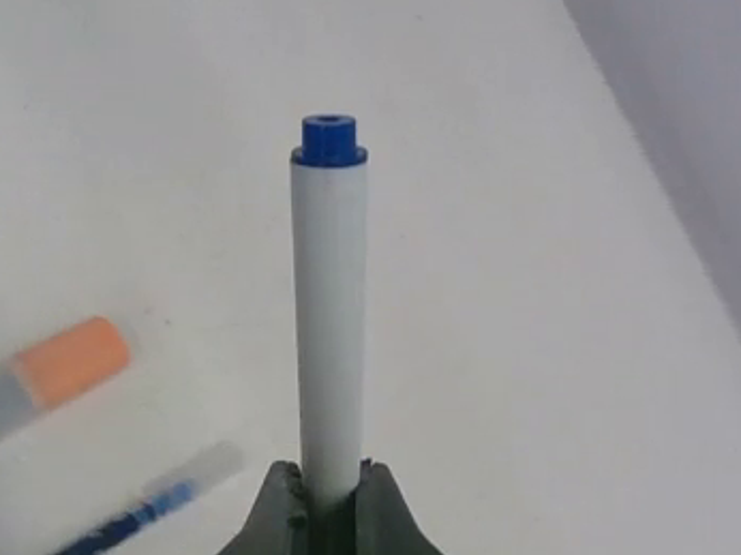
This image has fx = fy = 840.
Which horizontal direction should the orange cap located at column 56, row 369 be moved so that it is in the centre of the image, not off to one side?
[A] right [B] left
[A] right
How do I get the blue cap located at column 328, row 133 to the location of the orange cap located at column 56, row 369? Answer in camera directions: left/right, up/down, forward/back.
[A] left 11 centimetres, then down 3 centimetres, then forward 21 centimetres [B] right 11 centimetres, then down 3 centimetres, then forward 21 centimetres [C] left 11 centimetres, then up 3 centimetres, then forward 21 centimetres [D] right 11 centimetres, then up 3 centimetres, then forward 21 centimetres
[A] left 11 centimetres, then down 3 centimetres, then forward 21 centimetres
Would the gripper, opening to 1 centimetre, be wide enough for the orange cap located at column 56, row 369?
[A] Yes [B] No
[B] No
